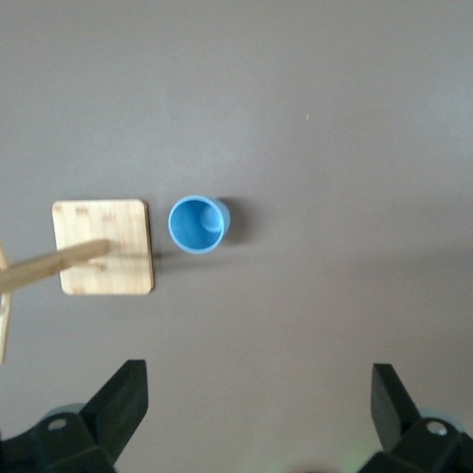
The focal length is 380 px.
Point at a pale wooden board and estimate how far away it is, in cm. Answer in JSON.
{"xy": [80, 221], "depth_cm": 63.5}
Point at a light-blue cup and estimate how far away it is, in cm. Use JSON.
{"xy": [198, 219], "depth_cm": 61.7}
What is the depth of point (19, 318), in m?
0.682
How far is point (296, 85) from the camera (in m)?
0.590
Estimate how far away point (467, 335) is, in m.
0.641
